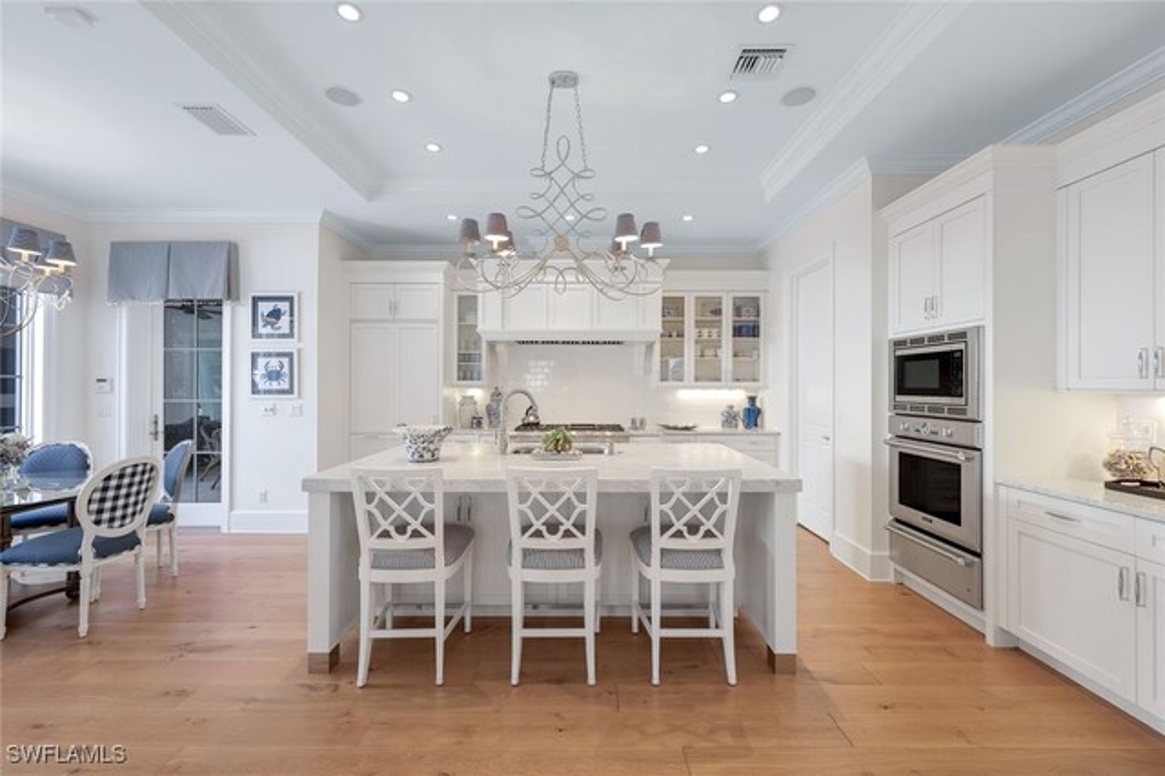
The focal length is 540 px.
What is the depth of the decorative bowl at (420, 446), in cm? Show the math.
Edge pixels: (395, 428), (452, 428)
Physical size: about 30.0 cm
Size in pixels = 452 - 395 = 57 px
Distance = focal length * physical size / size in pixels = 540 * 30.0 / 57 = 284.2 cm
